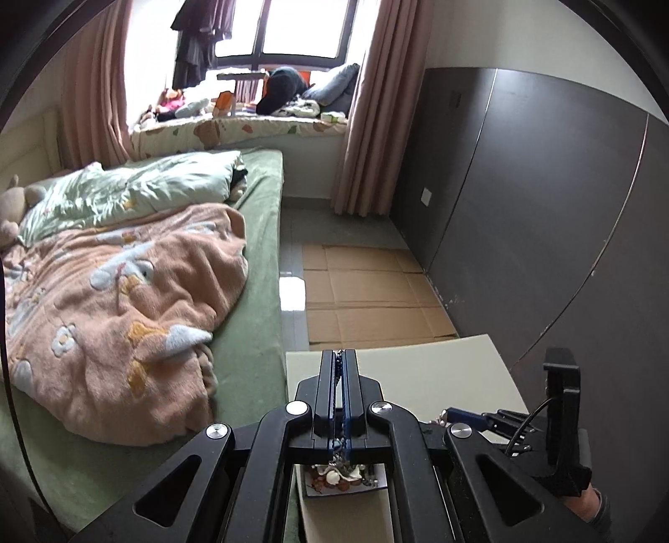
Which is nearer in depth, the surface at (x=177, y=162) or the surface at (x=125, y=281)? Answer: surface at (x=125, y=281)
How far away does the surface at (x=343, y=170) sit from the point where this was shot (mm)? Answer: 1494
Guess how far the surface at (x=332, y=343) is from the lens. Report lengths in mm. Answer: 1003
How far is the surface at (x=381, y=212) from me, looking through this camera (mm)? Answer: 1798
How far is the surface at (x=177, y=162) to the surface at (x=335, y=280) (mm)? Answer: 909
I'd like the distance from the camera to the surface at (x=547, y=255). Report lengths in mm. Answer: 629
